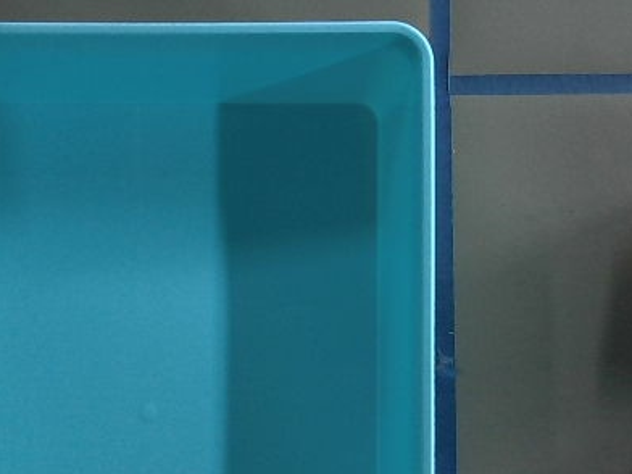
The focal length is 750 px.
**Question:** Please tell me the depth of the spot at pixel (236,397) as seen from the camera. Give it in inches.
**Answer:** 14.3

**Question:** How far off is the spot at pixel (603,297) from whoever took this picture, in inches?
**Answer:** 14.4

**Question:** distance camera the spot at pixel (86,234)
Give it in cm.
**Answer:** 36.4

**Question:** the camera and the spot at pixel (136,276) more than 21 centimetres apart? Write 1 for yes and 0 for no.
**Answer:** 1

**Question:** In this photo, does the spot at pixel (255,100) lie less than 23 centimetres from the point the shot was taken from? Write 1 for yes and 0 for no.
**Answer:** 0

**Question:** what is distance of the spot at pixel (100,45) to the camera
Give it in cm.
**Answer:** 28.2

